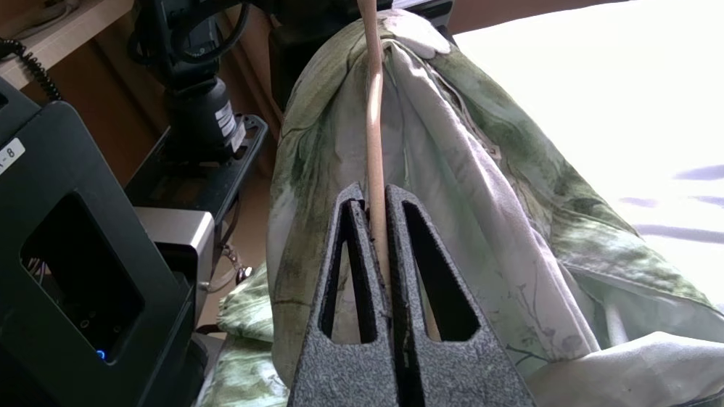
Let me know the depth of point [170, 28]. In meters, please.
0.486 meters.
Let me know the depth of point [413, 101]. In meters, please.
0.155 meters.
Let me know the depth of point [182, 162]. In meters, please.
0.646 meters.
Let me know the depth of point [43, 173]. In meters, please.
0.265 meters.
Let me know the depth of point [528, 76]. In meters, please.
0.565 meters.
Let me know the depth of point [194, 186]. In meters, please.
0.612 meters.
